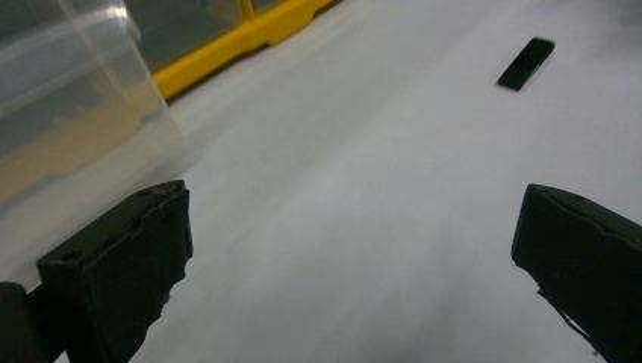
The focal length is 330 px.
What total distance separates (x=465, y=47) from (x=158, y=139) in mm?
247

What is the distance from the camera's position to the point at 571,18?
0.288 m

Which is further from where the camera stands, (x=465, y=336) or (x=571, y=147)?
(x=571, y=147)

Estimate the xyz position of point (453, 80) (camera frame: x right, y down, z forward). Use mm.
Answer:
(100, -76, 247)

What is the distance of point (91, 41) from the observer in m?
0.123

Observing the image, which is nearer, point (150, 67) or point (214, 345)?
point (214, 345)

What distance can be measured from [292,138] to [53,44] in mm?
130

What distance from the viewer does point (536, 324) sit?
5.49 inches

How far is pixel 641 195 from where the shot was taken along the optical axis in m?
0.175

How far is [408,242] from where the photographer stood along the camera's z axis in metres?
0.167

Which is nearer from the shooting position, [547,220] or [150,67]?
[547,220]

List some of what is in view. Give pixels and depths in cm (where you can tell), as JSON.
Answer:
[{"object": "bar", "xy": [526, 64], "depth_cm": 24.1}, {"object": "drawer", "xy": [68, 114]}]

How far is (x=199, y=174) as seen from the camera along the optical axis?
0.205 meters

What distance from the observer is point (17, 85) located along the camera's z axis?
0.113m

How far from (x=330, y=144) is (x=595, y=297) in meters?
0.162

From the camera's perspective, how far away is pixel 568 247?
0.073 metres

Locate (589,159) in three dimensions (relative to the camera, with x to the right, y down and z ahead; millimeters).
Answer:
(158, -13, 192)

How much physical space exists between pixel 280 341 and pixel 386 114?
15.8 centimetres
